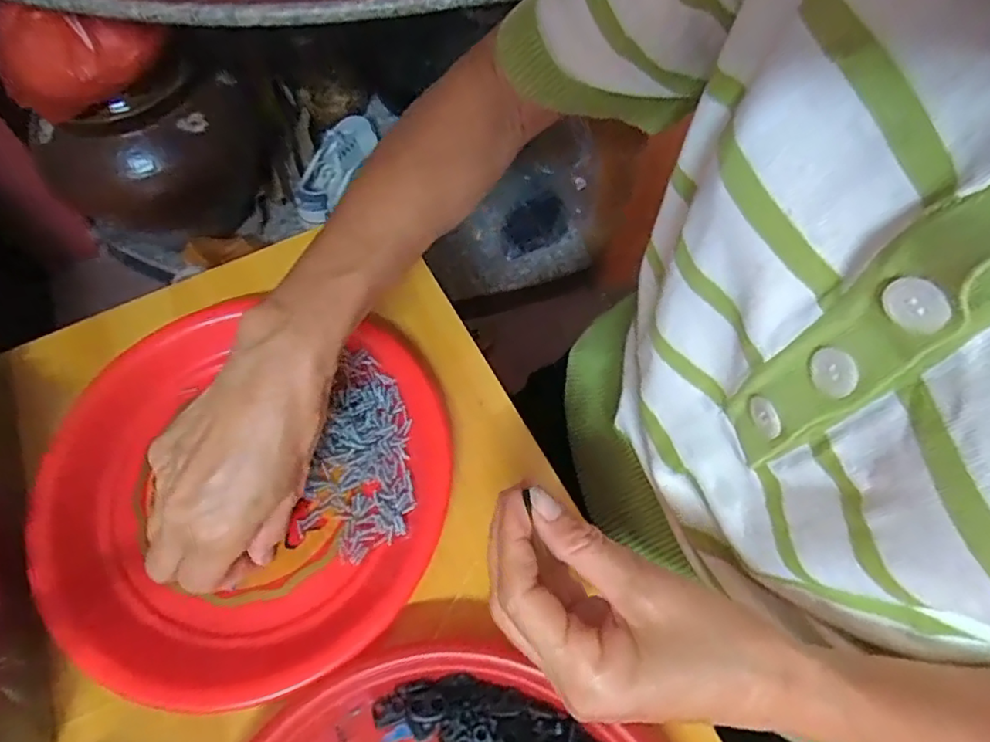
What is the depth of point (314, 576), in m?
0.33
